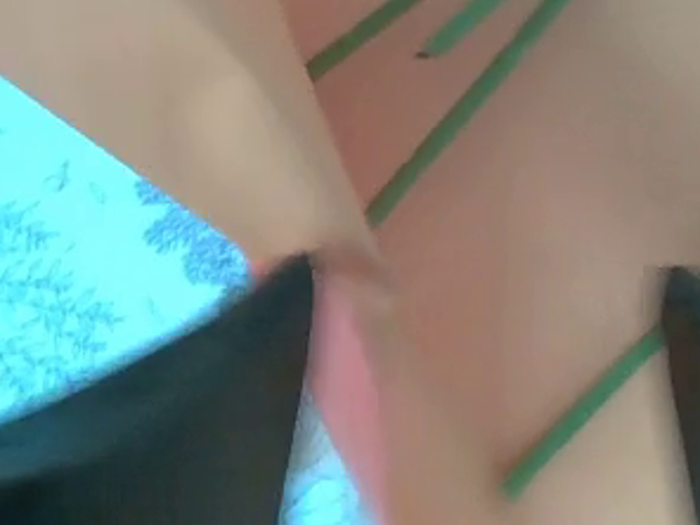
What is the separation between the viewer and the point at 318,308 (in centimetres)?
13.1

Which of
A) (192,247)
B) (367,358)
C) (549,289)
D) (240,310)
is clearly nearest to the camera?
(240,310)

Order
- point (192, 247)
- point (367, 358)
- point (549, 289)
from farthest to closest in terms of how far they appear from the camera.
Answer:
1. point (192, 247)
2. point (549, 289)
3. point (367, 358)

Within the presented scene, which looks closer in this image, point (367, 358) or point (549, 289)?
point (367, 358)

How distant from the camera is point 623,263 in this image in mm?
234

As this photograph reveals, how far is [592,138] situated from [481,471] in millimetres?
92

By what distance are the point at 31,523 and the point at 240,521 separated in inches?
1.64

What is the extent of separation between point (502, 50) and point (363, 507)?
12.7 cm

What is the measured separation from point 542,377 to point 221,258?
0.092 meters

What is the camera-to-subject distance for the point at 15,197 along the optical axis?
0.911 ft

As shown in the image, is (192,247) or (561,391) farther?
(192,247)

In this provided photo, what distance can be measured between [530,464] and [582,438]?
1.5 centimetres

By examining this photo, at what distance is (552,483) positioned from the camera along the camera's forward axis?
0.244m

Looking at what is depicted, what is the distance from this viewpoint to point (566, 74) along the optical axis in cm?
23.3

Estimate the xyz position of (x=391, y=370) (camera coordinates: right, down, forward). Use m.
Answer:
(0.010, 0.023, 0.210)

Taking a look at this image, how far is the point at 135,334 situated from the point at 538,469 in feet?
0.380

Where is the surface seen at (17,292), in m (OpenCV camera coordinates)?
(-0.092, 0.007, 0.280)

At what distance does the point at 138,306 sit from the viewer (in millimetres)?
271

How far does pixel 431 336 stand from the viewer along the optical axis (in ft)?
0.818

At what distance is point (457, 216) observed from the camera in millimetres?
244

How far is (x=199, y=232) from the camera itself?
0.264 metres

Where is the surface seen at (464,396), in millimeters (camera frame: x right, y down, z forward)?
(31, 35, 248)
